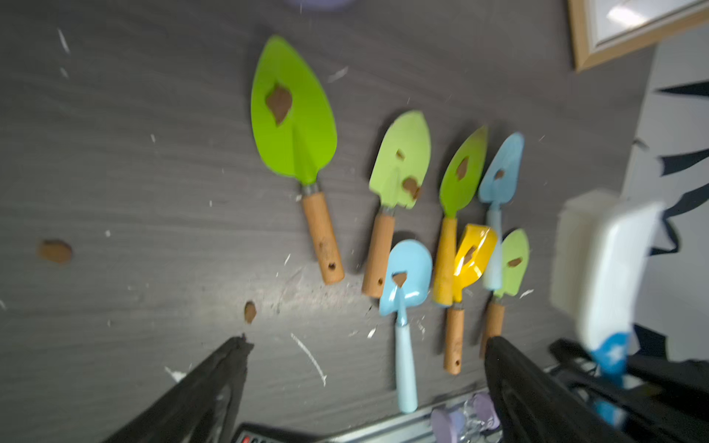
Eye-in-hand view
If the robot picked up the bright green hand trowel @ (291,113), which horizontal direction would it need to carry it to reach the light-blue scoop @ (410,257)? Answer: right
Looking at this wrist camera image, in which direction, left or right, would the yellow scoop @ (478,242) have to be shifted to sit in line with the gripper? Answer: left
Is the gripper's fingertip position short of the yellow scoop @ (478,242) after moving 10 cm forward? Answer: Yes
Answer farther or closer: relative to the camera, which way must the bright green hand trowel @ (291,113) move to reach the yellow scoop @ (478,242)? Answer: farther
